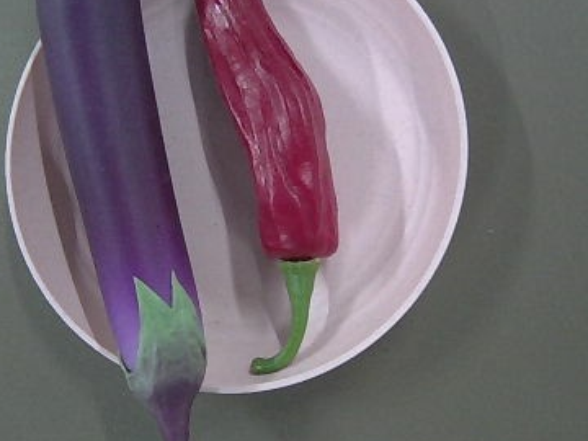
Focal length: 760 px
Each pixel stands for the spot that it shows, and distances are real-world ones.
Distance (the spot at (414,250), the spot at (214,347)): 0.097 metres
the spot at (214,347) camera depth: 0.334 metres
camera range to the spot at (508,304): 0.322 metres
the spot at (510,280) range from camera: 0.322 metres
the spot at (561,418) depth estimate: 0.314 metres
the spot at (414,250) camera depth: 0.320 metres
